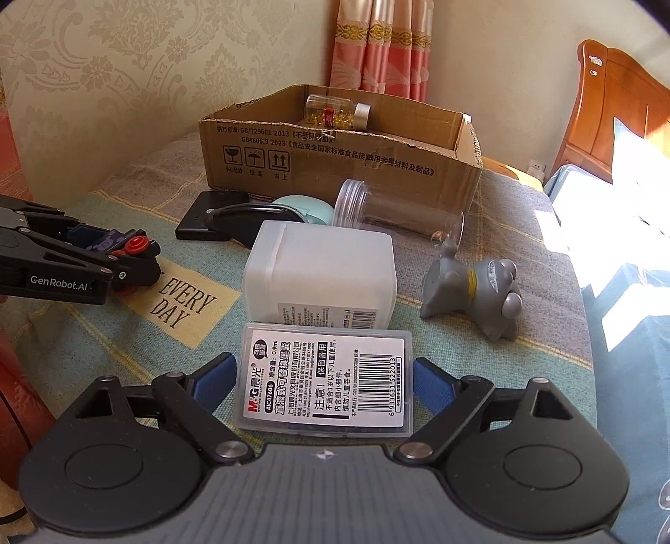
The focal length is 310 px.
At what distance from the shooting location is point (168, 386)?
80mm

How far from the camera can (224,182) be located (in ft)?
0.938

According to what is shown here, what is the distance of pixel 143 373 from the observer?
157 mm

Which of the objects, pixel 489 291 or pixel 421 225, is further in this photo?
pixel 421 225

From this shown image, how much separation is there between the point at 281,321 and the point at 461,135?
14.28 inches

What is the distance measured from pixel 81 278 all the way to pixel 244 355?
0.296 feet

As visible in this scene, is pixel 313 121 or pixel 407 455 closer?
pixel 407 455

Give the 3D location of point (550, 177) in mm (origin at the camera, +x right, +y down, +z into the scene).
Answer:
(1037, -504, 1088)

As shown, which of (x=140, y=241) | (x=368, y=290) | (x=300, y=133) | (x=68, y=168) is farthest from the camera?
(x=68, y=168)

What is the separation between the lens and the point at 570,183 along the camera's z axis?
84.6 cm

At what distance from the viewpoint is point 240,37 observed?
42.6 centimetres

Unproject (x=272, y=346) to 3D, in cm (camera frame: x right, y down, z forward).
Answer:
(-2.3, 2.6, 13.6)

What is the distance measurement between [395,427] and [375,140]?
191 millimetres

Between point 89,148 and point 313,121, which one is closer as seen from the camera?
point 89,148

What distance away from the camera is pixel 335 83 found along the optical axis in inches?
31.67

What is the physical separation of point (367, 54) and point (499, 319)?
87.9 centimetres

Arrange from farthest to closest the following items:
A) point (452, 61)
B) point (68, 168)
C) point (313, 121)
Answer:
1. point (452, 61)
2. point (313, 121)
3. point (68, 168)

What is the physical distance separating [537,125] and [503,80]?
0.844ft

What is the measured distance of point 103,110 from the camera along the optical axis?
272 millimetres

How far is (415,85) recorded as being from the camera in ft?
3.037

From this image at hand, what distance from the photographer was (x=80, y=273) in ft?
0.382

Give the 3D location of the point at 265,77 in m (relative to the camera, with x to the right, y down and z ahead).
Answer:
(-0.126, -0.456, 0.558)

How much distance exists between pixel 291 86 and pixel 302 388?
411 millimetres
